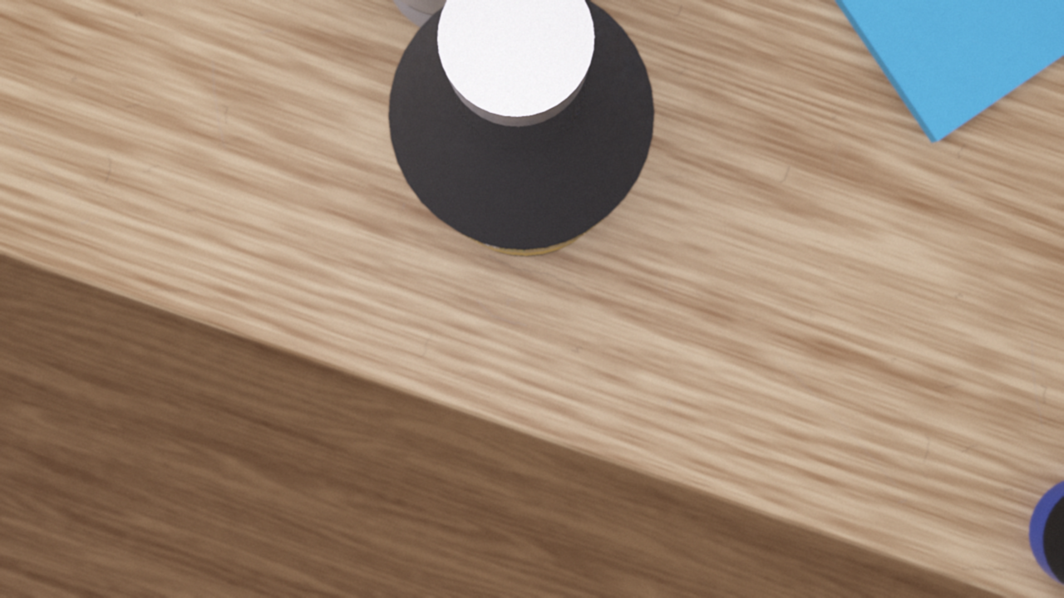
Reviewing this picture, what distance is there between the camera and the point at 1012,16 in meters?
0.53

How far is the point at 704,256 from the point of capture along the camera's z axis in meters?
0.54

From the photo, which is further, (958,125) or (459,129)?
(958,125)

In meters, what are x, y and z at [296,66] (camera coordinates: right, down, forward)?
(-0.102, -0.101, 0.540)

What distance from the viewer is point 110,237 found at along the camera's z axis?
541 millimetres

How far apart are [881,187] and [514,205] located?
263mm

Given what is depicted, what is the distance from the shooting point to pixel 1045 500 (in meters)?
0.54

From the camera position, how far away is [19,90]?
1.771ft

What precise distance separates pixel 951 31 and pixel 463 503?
103.1cm

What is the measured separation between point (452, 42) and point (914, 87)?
0.34m

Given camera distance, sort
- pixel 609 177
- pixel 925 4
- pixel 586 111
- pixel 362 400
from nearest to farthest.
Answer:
pixel 586 111 → pixel 609 177 → pixel 925 4 → pixel 362 400

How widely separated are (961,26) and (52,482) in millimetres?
1240

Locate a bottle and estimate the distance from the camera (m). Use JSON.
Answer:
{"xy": [521, 120], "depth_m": 0.246}

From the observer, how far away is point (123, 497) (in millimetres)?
1462

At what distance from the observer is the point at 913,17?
1.739ft

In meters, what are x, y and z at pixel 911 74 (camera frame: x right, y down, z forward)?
(0.162, -0.096, 0.530)

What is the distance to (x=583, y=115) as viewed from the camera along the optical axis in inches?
12.06

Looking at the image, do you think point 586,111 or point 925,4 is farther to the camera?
point 925,4
